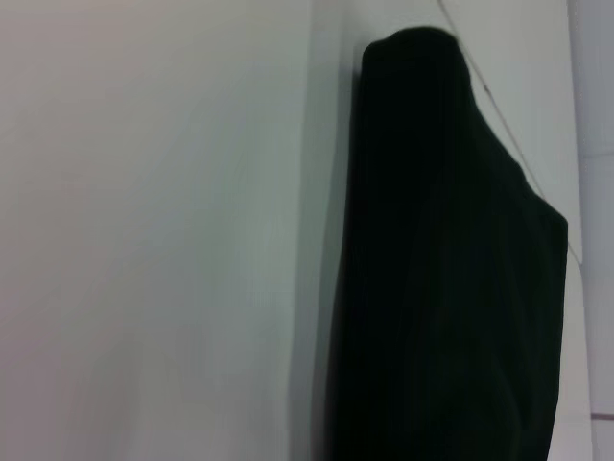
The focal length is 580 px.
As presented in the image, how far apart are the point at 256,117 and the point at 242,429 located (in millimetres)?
98

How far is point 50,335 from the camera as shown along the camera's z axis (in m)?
0.123

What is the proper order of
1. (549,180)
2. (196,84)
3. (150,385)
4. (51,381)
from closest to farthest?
(51,381) → (150,385) → (196,84) → (549,180)

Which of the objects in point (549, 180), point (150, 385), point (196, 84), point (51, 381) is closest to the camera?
point (51, 381)

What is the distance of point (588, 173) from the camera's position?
2.777 ft

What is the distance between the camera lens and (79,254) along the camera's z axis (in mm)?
130

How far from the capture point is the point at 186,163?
163 mm

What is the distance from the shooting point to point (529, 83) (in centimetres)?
60.4

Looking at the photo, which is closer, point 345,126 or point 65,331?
point 65,331

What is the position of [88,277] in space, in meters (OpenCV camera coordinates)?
(-0.047, 0.010, 0.132)

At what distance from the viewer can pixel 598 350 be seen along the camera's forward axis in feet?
2.515

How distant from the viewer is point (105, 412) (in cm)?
13.2

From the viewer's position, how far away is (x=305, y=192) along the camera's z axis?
0.215 m

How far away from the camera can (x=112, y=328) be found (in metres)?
0.136

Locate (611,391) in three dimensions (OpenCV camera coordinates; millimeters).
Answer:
(392, 198, 743)

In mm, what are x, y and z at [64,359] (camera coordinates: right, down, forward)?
(-50, 27, 125)

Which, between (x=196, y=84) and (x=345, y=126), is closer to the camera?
(x=196, y=84)

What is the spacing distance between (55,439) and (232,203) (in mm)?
83

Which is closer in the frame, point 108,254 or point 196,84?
point 108,254

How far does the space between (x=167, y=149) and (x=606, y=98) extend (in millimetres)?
877

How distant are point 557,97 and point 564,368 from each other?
13.53 inches

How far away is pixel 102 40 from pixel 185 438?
0.102 m

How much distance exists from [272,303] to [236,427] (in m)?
0.040
